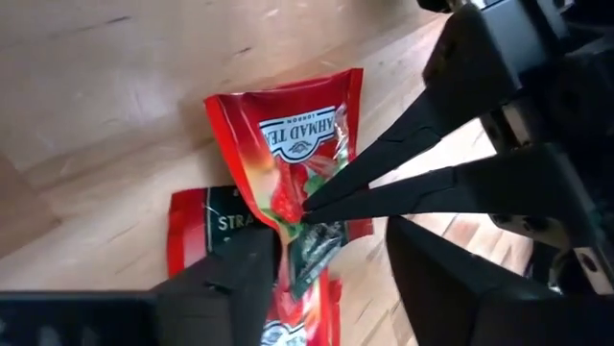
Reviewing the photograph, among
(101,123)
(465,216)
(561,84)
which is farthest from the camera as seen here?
(465,216)

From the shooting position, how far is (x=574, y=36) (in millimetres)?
90

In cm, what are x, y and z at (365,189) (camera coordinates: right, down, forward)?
(2.1, 0.5, 11.7)

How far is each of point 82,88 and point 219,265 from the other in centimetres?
4.9

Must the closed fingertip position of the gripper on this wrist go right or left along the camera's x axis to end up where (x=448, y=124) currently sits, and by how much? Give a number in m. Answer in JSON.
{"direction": "right", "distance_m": 0.036}

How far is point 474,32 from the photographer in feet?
0.301

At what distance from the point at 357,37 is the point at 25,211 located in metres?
0.121

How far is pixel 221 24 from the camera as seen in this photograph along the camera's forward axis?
0.087 meters

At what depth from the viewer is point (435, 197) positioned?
10.8 cm

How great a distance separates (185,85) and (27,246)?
50mm

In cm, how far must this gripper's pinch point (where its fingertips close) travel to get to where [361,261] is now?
5.2

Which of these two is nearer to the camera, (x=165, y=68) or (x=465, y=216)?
(x=165, y=68)

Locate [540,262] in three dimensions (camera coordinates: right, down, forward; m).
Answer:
(0.325, 0.122, 0.432)

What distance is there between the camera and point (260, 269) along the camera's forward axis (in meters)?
0.080

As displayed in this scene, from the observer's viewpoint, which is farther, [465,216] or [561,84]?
[465,216]

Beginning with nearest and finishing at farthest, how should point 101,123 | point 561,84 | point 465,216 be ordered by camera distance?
point 101,123 < point 561,84 < point 465,216

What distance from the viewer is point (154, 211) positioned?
81 mm

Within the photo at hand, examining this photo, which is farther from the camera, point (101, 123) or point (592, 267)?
point (592, 267)

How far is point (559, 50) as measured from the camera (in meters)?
0.090

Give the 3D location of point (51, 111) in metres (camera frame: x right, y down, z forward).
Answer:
(-0.054, -0.013, 0.065)

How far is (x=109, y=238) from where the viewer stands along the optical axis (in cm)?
7.5

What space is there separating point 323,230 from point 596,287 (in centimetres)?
9.3

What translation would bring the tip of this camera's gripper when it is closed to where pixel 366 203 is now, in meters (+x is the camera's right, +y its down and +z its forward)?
(0.011, -0.009, 0.006)

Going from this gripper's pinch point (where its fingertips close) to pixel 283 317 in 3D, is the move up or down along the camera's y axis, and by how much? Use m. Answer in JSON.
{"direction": "down", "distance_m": 0.033}

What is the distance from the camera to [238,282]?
0.062 m

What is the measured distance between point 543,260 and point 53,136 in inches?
21.37

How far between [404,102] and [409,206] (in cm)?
7.1
